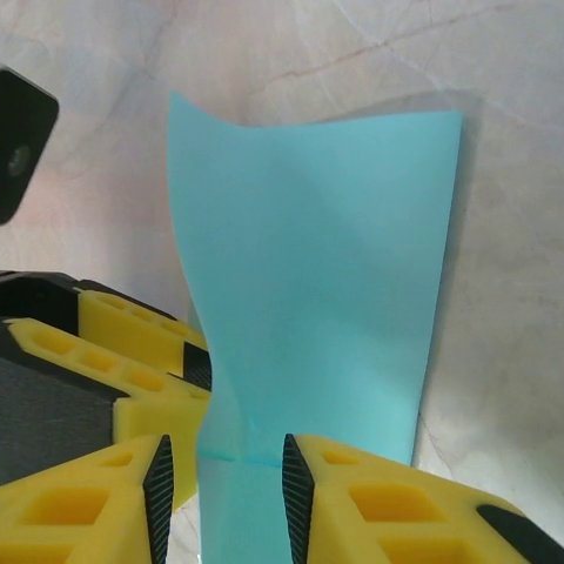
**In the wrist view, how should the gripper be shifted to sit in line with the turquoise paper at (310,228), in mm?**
right by 23 millimetres and up by 30 millimetres

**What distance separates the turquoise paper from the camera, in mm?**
128 millimetres

